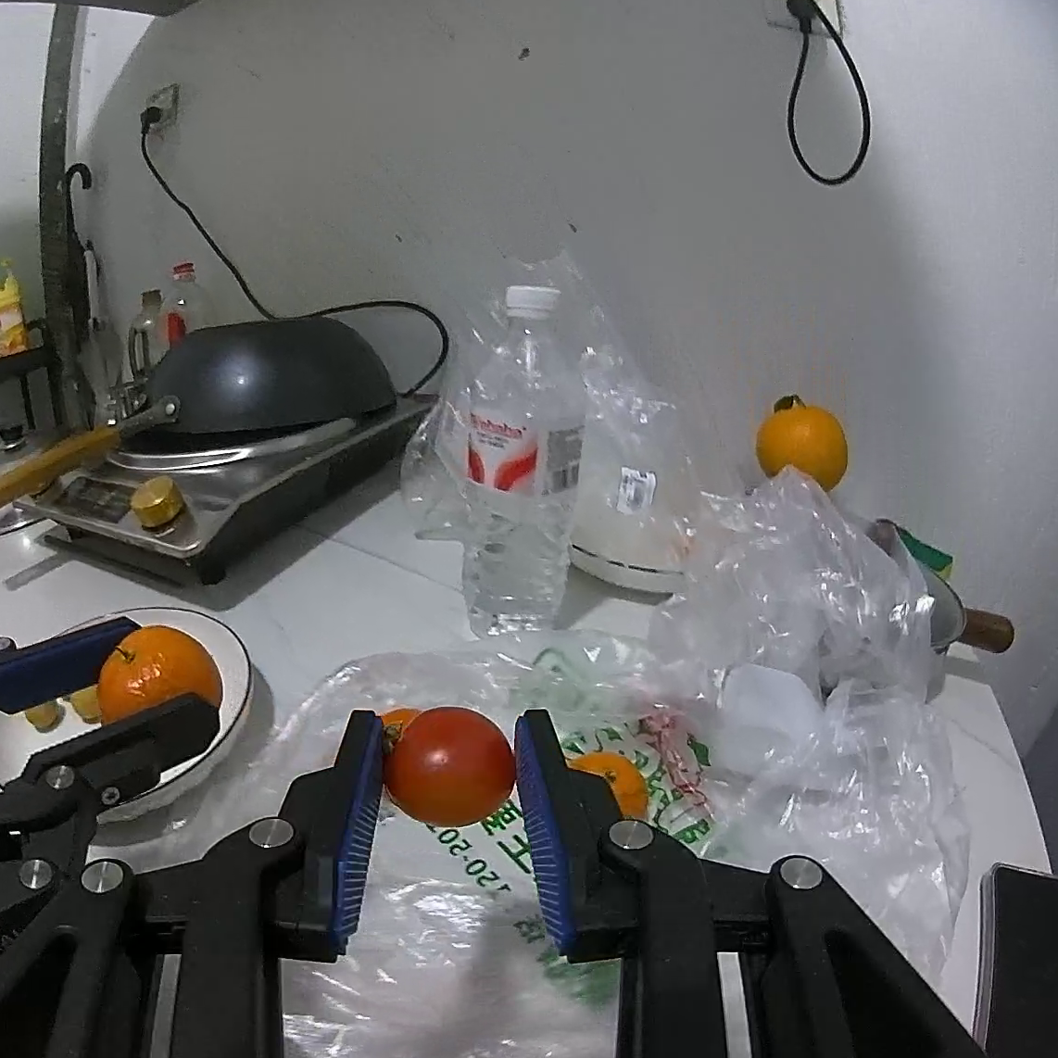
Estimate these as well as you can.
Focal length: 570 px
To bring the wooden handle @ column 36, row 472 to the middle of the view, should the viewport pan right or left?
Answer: Left
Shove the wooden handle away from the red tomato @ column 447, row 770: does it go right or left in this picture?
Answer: Left
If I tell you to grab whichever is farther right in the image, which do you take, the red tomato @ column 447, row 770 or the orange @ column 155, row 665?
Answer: The red tomato
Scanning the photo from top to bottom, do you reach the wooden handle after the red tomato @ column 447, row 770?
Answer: No
